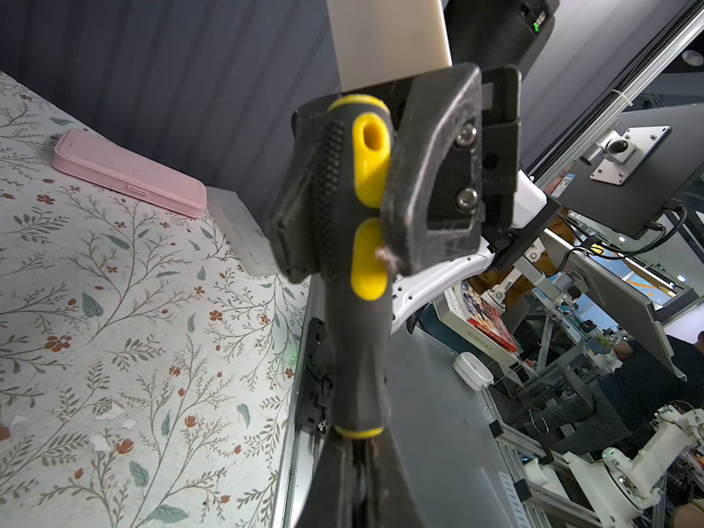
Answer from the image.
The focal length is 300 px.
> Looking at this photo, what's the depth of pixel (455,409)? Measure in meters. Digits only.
0.624
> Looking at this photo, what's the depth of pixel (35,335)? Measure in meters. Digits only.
0.273
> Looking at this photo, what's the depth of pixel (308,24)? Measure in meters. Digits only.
0.503
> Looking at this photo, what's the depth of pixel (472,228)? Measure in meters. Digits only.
0.103
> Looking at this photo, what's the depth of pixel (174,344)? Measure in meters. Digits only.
0.349
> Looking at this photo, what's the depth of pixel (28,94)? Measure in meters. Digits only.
0.484
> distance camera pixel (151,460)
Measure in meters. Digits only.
0.261
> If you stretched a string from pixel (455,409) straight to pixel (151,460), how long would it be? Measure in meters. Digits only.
0.551
